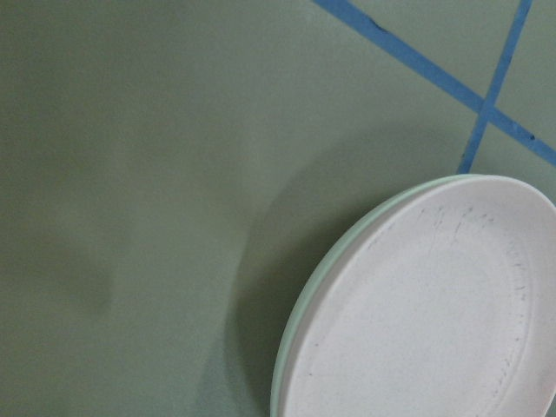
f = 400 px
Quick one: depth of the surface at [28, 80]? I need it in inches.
5.7 inches

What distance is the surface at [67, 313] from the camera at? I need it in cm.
16.4 centimeters

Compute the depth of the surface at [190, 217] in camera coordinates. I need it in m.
0.180 meters

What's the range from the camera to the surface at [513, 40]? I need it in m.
0.246 meters

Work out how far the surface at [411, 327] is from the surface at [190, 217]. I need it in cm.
14.0 centimeters

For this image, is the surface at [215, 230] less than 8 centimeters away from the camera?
nope

